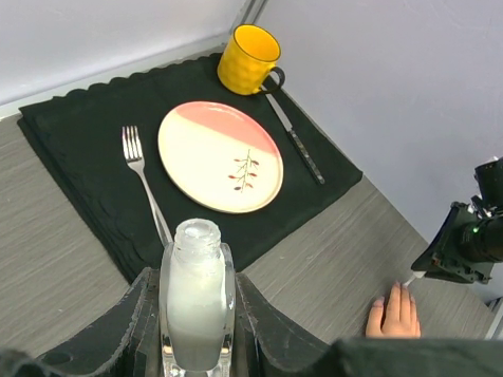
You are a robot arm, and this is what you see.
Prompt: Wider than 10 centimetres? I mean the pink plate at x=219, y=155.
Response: yes

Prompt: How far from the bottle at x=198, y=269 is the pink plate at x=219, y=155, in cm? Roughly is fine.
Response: roughly 55 centimetres

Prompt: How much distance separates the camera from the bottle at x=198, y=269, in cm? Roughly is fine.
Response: 12 centimetres, roughly.

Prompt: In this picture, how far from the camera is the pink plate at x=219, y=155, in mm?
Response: Estimated at 647 millimetres.

